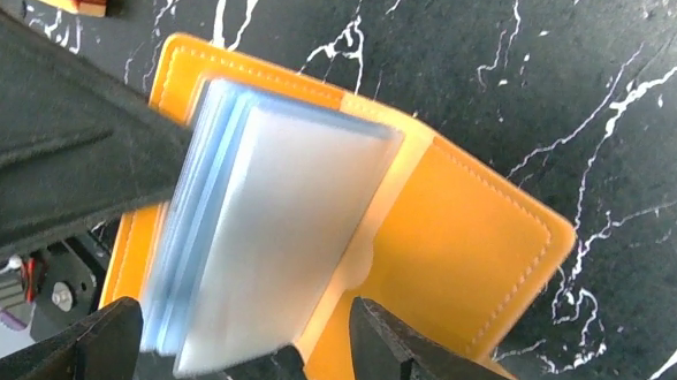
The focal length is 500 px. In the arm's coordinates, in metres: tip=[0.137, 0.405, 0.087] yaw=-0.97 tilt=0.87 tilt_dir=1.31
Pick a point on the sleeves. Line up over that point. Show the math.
Sleeves: at (286, 222)
Going straight down, the gripper lands at: (280, 291)
Offset right in the image ≈ 0.006 m
Offset up in the image ≈ 0.024 m
Image right, in the arm's axes = (cos(yaw), sin(yaw)) = (cos(-0.97), sin(-0.97)) = (0.565, -0.825)
Image up, in the arm's axes = (-sin(yaw), cos(yaw)) = (0.825, 0.565)
Move = offset right × image right + offset up × image up = 0.006 × (0.565, -0.825) + 0.024 × (0.825, 0.565) = (0.023, 0.009) m
Goal = tip + move = (0.137, 0.405) + (0.023, 0.009) = (0.160, 0.414) m
Distance to move = √(0.023² + 0.009²) = 0.025 m
Already lined up (within 0.02 m)? 0.025 ≥ 0.02, so no
